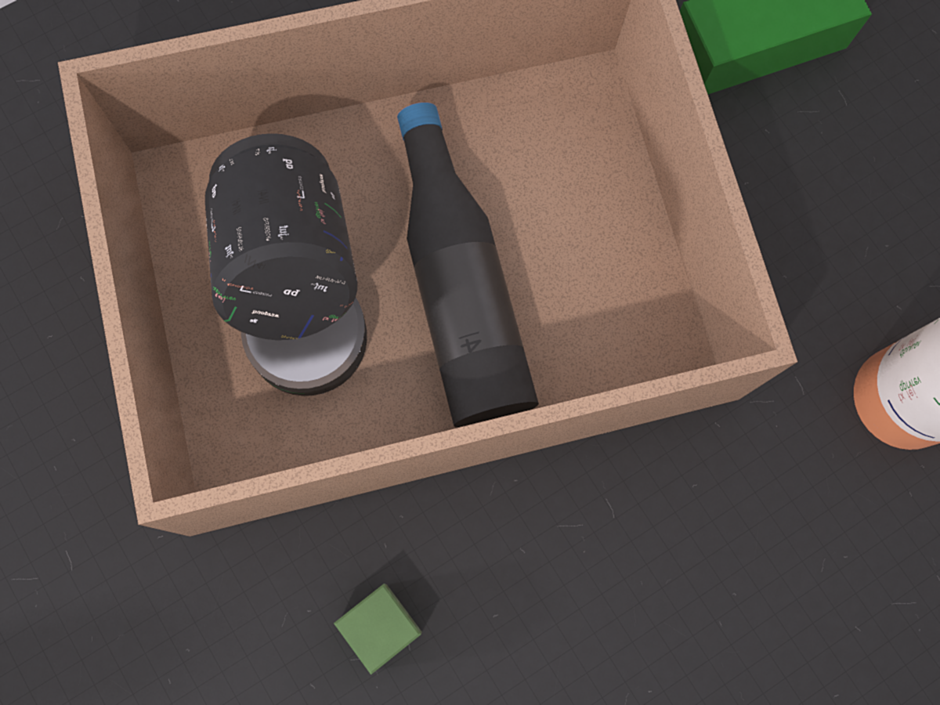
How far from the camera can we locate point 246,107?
2.371ft

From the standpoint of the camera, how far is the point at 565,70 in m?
0.771

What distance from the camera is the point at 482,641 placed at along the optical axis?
67.1 centimetres

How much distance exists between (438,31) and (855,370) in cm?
38.6

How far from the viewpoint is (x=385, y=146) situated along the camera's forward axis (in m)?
0.752

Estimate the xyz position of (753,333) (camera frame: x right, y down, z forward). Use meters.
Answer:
(0.181, -0.012, 0.632)

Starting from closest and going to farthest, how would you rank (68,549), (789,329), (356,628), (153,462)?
(153,462) → (356,628) → (68,549) → (789,329)

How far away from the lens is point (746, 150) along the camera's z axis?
763mm

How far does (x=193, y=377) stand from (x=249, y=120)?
198mm

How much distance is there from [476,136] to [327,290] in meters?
0.210

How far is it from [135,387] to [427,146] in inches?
10.37

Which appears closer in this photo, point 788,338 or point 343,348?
point 788,338

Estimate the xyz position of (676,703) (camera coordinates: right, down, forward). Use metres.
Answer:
(0.139, 0.236, 0.666)

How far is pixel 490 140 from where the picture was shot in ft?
2.478

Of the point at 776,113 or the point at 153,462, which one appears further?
the point at 776,113

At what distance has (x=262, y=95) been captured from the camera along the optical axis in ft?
2.339

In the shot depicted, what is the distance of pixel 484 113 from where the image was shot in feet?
2.495
